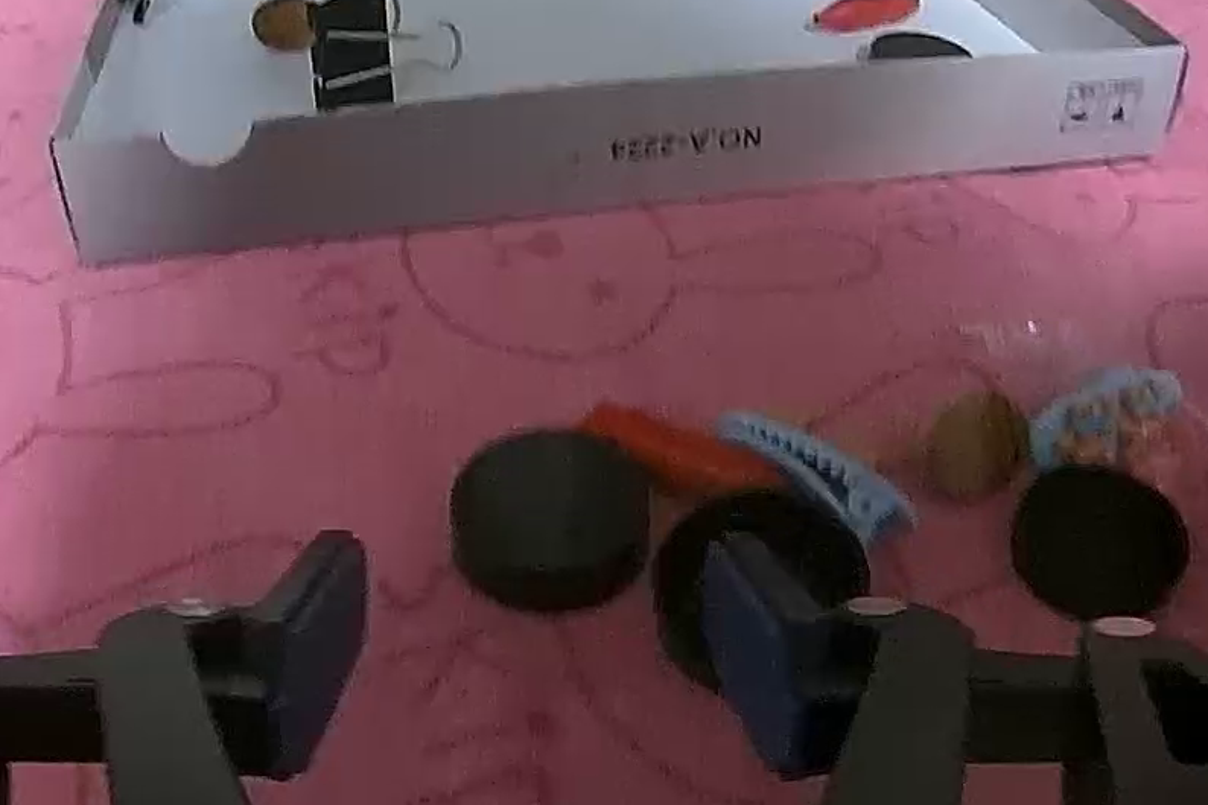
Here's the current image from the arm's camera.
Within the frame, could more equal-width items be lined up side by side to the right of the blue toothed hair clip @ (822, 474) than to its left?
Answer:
no
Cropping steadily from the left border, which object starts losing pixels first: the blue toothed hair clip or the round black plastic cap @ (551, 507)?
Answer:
the round black plastic cap
